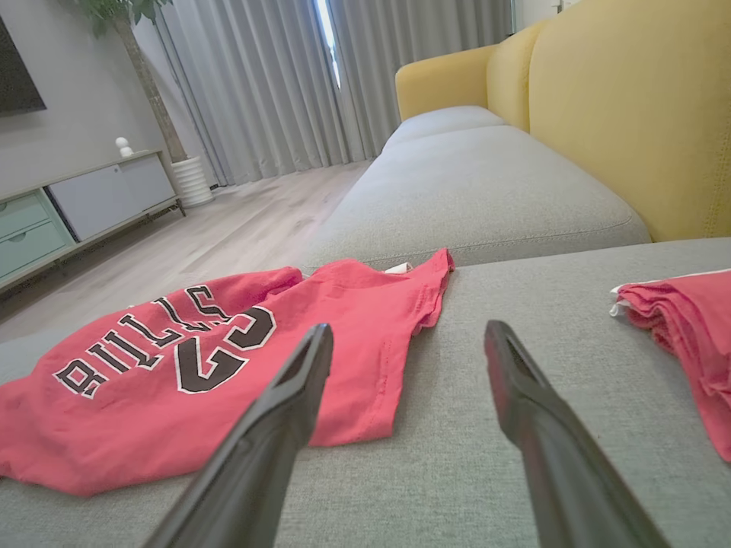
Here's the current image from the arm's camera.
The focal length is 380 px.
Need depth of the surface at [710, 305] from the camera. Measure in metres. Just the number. 0.172
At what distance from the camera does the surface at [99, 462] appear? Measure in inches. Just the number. 8.6
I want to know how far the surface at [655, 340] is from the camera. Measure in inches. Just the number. 8.4
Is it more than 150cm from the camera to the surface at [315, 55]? Yes.
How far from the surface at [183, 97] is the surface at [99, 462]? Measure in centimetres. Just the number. 420.0
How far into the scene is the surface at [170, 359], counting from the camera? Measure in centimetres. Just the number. 29.2
